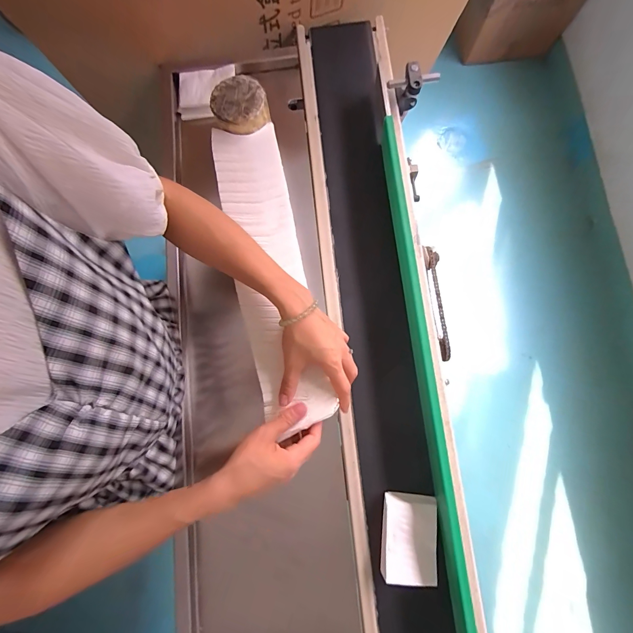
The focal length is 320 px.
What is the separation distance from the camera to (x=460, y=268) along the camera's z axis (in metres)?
1.86

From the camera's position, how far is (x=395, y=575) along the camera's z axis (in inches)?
17.00

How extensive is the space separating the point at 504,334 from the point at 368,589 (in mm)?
1757

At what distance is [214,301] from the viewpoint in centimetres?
70.0

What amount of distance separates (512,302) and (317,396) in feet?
5.98

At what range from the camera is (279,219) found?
0.47 metres

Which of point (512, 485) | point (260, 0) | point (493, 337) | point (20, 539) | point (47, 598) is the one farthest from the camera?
point (493, 337)

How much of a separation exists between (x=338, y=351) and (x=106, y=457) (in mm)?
259

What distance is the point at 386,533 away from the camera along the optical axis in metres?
0.44

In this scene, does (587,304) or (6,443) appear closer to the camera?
(6,443)

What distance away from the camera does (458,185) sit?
1636 millimetres

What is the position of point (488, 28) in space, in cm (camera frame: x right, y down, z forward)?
(75.9, -127.2, 141.8)

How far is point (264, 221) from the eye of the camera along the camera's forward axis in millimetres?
468

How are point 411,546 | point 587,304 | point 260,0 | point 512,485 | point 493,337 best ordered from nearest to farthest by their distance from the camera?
point 411,546
point 260,0
point 512,485
point 587,304
point 493,337

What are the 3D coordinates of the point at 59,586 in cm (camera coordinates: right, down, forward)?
(-24.3, 25.5, 30.3)

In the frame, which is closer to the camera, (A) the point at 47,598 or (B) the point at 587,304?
(A) the point at 47,598

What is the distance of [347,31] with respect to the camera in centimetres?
62.0

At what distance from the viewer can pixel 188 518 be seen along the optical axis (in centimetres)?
33.7

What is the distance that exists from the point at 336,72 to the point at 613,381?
5.671 ft

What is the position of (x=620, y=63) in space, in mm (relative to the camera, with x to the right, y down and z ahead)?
(1275, -1061, 1346)

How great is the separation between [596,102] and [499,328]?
1.14 m

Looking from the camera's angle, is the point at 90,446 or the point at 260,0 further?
the point at 260,0

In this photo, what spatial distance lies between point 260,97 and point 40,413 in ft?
1.58
